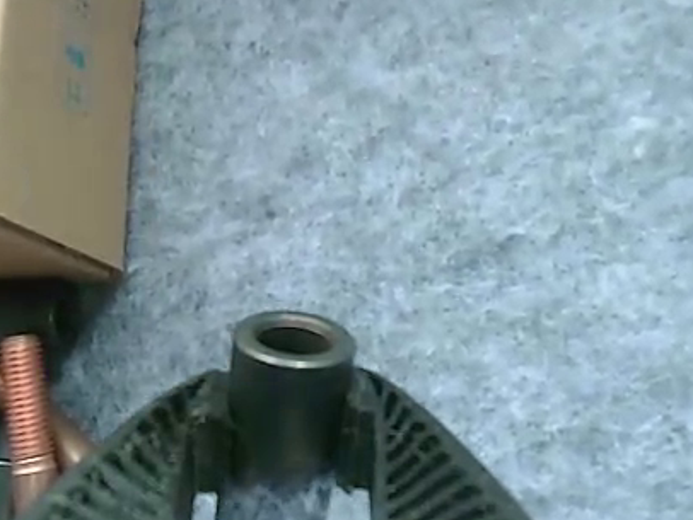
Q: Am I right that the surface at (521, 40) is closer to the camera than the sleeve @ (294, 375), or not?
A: No
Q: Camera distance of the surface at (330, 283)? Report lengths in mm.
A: About 174 mm
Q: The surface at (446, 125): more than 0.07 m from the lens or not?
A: Yes
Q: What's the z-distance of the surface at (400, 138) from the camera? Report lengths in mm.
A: About 178 mm
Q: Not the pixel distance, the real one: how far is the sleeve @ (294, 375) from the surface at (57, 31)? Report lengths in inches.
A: About 4.1 in
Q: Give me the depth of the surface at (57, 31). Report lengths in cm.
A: About 16.7 cm
